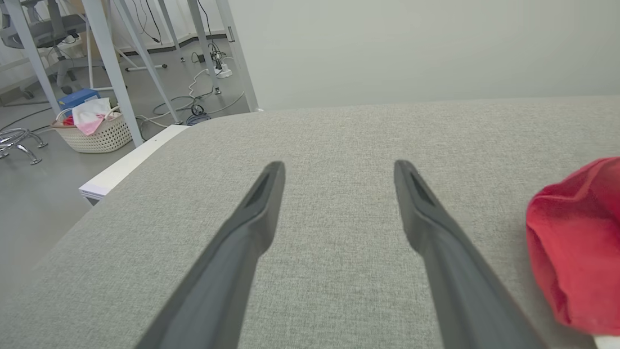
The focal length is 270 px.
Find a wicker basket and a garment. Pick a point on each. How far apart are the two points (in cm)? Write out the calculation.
Wicker basket: at (102, 140), depth ≈ 117.6 cm
Garment: at (603, 238), depth ≈ 16.6 cm
Gap in the image plane ≈ 117.3 cm
Depth gap = 117.6 - 16.6 = 101.0 cm
Straight-line distance = √(gap in the image plane² + depth gap²) = √(117.3² + 101.0²) = 154.8 cm
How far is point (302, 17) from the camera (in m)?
0.601
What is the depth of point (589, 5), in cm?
49.9
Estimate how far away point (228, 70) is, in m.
1.941
